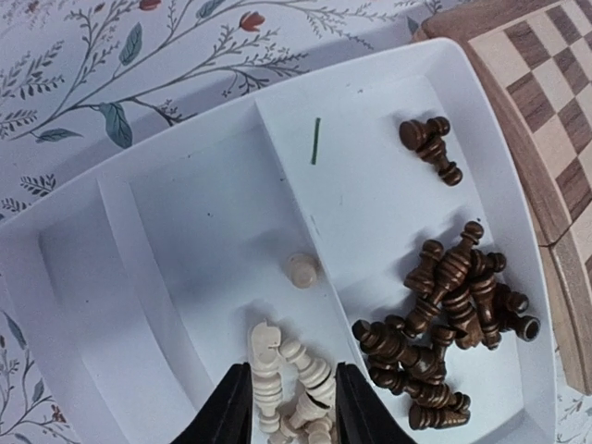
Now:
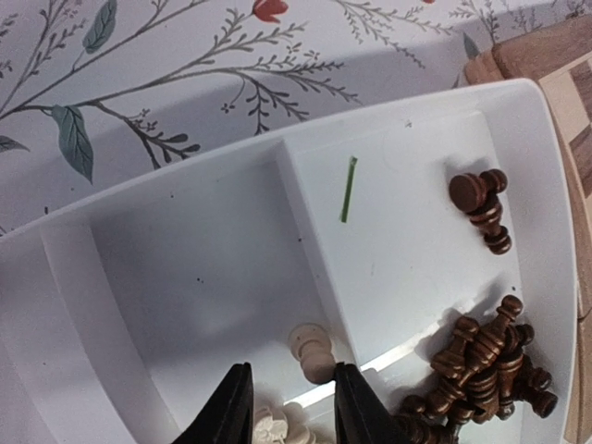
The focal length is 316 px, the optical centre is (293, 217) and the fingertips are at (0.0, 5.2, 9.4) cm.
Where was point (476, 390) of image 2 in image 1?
[453, 310]
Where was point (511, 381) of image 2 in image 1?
[490, 305]
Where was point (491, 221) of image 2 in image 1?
[436, 155]
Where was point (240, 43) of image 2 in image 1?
[232, 49]
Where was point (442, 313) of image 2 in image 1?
[409, 238]
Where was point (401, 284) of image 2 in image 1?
[368, 212]
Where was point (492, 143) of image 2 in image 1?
[438, 100]
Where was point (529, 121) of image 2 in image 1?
[457, 72]
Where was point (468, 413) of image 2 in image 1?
[450, 334]
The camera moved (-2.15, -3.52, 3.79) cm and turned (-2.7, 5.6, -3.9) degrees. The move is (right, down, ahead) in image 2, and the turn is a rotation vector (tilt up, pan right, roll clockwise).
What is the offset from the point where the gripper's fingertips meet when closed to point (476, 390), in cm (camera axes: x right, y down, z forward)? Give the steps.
In image 1: (453, 310)
Lens distortion: too large to triangulate
Estimated depth ≈ 11.8 cm
Right of the camera ≈ 8.8 cm
Down from the camera ≈ 8.3 cm
Offset = (right, down, depth) - fingertips = (8.8, 8.3, 11.8) - (0.0, 5.2, 9.4) = (8.8, 3.1, 2.4) cm
If I closed now, would that point be between the fingertips? no
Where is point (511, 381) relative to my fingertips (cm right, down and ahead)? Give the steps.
In image 1: (490, 305)
Lens distortion: too large to triangulate
Estimated depth ≈ 11.8 cm
Right of the camera ≈ 11.0 cm
Down from the camera ≈ 8.3 cm
Offset = (right, down, depth) - fingertips = (11.0, 8.3, 11.8) - (0.0, 5.2, 9.4) = (11.0, 3.1, 2.4) cm
If I closed now, would that point be between the fingertips? no
